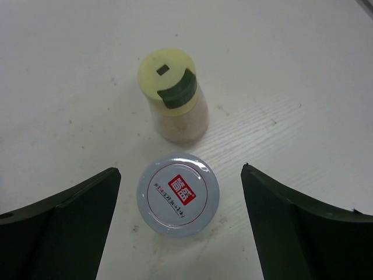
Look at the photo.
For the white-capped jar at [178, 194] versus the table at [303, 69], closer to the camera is the white-capped jar.
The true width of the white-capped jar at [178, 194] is 61 mm.
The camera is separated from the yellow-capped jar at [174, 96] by 174 mm.
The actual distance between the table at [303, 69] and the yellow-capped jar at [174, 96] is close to 195 mm.
